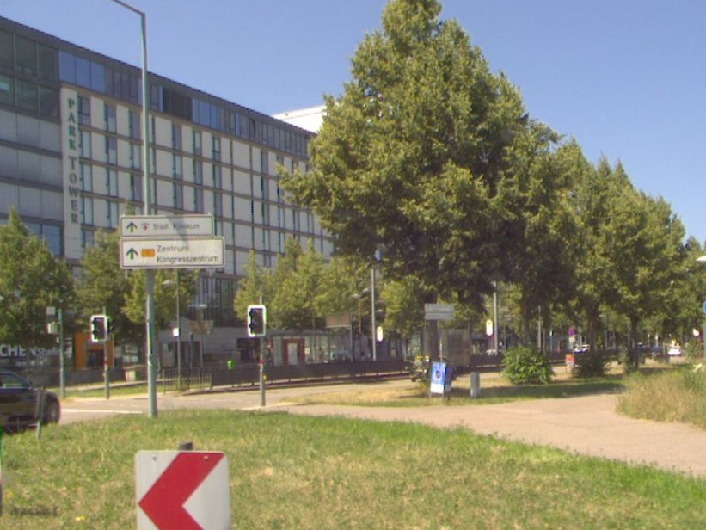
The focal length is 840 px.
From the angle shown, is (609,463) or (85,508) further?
(609,463)

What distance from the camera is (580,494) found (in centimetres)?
756

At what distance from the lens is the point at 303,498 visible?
824 centimetres

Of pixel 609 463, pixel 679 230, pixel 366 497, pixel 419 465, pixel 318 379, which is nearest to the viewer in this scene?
pixel 366 497

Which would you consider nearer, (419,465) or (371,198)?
(419,465)

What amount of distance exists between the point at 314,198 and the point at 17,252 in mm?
35586

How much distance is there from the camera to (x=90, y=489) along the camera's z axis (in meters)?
8.72

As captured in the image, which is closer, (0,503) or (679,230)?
(0,503)

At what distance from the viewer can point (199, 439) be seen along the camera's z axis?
48.1 ft

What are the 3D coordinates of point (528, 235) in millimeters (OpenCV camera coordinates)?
(5735, -926, 27205)

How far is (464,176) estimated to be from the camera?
25.4m

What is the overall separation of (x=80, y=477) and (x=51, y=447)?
345cm

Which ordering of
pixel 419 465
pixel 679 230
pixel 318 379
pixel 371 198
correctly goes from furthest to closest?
pixel 679 230 > pixel 318 379 > pixel 371 198 > pixel 419 465

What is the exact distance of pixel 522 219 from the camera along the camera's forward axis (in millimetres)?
27942

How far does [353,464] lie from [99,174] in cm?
7491

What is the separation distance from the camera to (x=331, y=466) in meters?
10.6

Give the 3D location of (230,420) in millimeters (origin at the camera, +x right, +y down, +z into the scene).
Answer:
(-2830, 3527, 19993)

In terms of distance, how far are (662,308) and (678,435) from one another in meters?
43.8

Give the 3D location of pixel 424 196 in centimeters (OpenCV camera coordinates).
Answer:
(230, -207, 2693)

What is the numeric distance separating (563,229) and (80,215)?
172 feet

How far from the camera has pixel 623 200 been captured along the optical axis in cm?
4677

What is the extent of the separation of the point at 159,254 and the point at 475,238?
10.1 metres

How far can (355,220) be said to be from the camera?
28.1 metres
